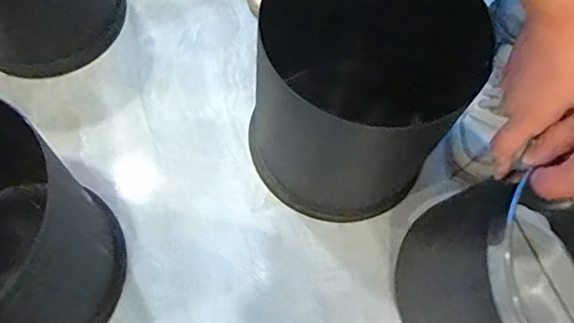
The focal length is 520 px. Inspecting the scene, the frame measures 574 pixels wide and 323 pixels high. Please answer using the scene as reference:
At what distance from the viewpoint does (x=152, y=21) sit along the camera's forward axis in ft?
2.47

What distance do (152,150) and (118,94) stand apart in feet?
0.33

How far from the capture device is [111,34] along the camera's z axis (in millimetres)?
736

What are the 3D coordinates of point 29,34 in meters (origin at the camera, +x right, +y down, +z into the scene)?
(-0.360, -0.177, 0.687)

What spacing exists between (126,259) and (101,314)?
0.216 ft

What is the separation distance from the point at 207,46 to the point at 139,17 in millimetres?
116

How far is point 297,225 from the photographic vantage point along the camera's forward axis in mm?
657

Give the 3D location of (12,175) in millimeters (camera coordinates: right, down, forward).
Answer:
(-345, 17, 634)

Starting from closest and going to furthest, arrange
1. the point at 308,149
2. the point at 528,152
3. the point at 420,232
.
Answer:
1. the point at 528,152
2. the point at 308,149
3. the point at 420,232

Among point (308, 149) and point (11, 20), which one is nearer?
point (308, 149)

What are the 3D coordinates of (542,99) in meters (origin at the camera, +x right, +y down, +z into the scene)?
(0.177, -0.044, 0.373)

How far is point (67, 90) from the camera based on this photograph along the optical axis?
0.70 m

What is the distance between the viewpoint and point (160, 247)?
63.5 centimetres

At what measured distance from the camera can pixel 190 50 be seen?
2.435 feet

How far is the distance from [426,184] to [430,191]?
1.1 cm

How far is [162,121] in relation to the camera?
0.70 meters

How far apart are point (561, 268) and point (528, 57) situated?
1.234 ft

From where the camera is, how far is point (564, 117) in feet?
1.23

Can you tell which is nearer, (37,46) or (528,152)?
(528,152)

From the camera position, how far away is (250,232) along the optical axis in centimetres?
65.1

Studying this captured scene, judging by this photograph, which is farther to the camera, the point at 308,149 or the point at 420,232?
the point at 420,232

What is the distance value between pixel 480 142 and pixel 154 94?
43.2cm

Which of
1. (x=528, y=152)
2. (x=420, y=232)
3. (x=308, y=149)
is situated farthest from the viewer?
(x=420, y=232)
